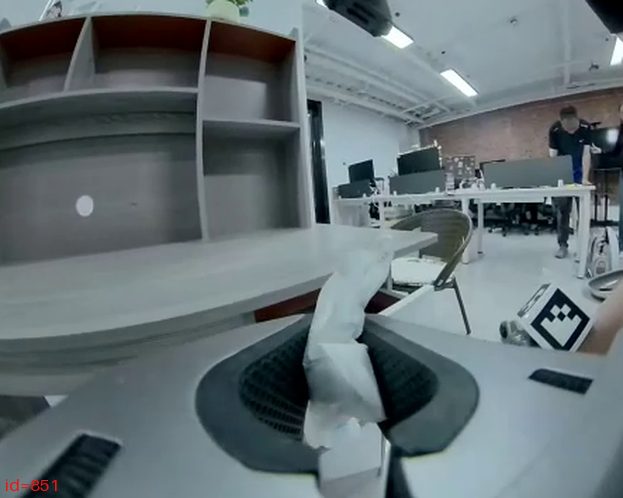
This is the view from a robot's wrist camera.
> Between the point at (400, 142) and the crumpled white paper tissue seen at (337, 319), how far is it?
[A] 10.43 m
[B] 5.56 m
B
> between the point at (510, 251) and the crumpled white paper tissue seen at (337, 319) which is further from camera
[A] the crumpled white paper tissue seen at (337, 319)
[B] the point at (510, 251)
B
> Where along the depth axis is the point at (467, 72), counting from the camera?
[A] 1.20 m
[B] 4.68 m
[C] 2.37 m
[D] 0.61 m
C
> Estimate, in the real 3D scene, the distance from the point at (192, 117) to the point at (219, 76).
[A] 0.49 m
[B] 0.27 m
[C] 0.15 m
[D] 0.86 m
C
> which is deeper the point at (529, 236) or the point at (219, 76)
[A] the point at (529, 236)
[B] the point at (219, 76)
A
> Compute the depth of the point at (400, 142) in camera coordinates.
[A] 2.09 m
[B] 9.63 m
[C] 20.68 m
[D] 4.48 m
D
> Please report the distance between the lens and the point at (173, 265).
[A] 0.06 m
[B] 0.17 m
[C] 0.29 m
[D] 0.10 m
C
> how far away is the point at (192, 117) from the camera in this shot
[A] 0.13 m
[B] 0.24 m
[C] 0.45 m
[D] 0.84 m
C
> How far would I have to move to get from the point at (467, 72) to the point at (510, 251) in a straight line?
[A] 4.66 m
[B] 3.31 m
B
